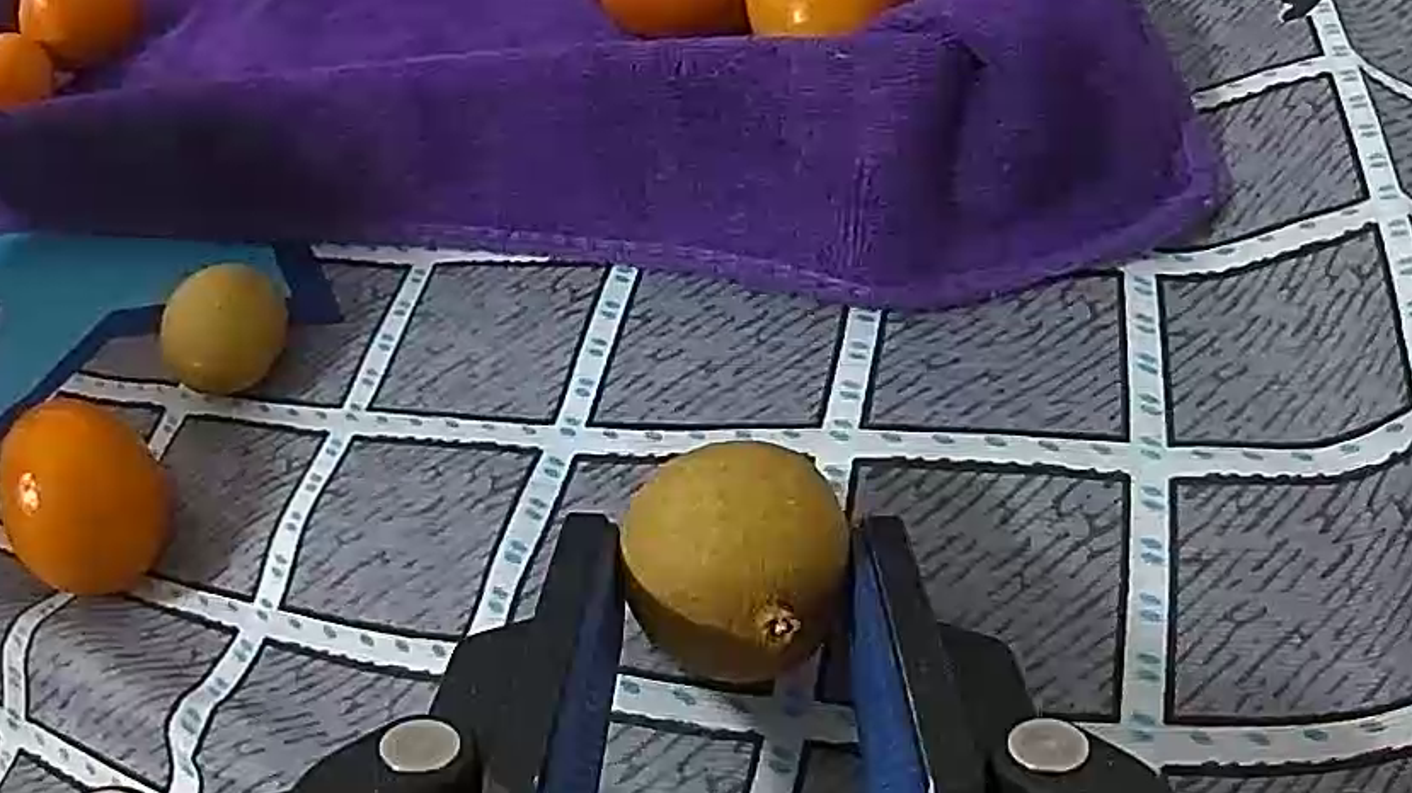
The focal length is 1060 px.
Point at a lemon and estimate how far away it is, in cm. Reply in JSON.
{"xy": [740, 562], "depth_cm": 10.7}
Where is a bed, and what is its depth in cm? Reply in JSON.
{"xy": [1395, 400], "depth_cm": 12.3}
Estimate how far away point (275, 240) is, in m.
0.208
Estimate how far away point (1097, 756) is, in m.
0.074
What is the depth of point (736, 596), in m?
0.106
